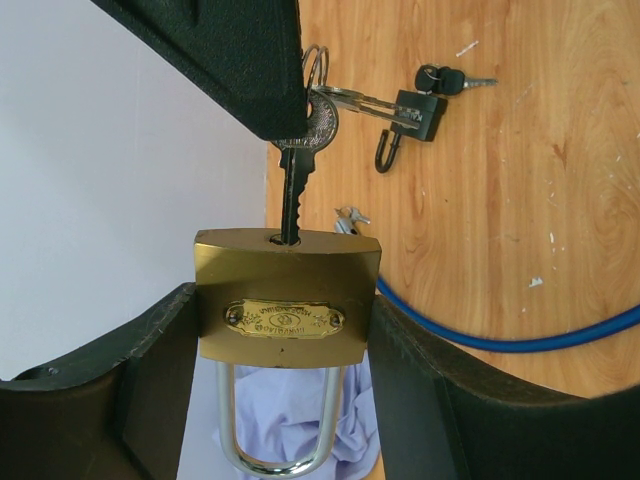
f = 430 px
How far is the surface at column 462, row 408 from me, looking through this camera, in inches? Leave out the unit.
2.6
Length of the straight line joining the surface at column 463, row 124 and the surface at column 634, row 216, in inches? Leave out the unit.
7.3
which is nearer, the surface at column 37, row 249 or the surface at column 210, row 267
surface at column 210, row 267
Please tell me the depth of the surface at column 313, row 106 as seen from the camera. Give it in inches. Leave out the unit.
4.4
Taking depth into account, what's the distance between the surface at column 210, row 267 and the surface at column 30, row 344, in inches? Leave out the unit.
22.5
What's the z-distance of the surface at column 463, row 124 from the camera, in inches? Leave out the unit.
18.6
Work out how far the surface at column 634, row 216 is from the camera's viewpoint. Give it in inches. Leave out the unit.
13.8
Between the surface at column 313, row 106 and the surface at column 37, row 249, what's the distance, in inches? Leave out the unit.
23.4
